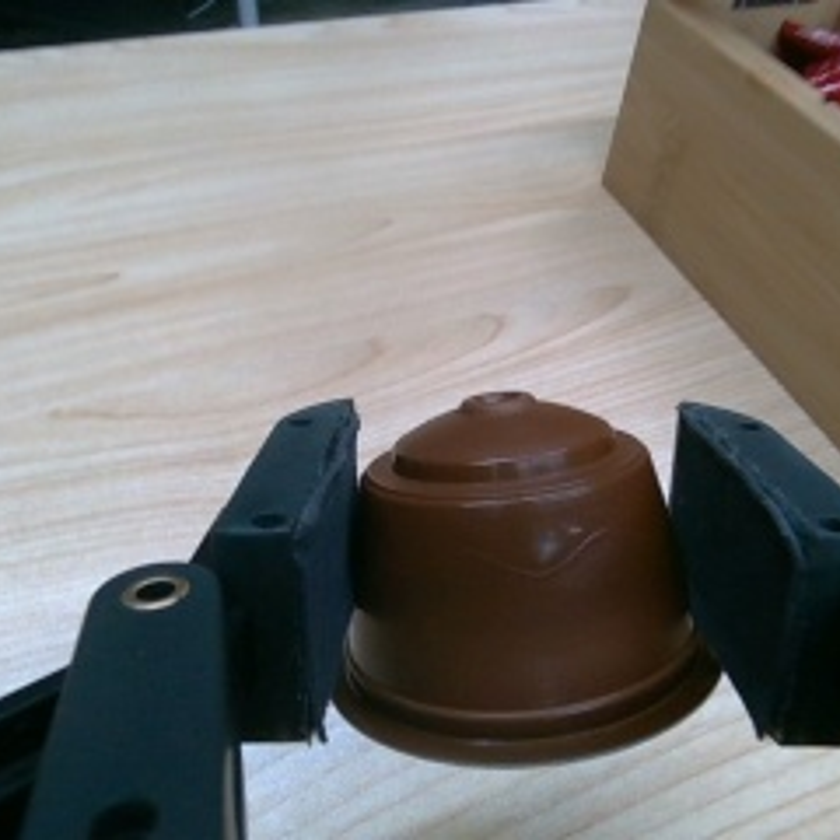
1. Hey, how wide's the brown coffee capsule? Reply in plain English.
Somewhere near 3.6 cm.
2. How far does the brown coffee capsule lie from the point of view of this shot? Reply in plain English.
Its depth is about 7.6 cm.
